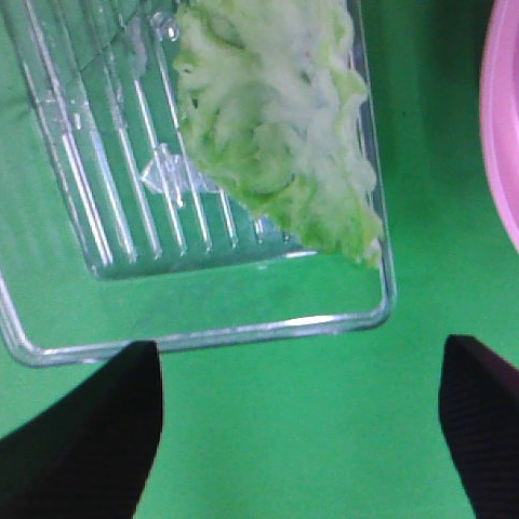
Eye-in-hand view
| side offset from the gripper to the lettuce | left by 0.3 in |
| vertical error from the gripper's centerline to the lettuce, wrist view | up by 2.0 in |
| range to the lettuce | 7.6 in |
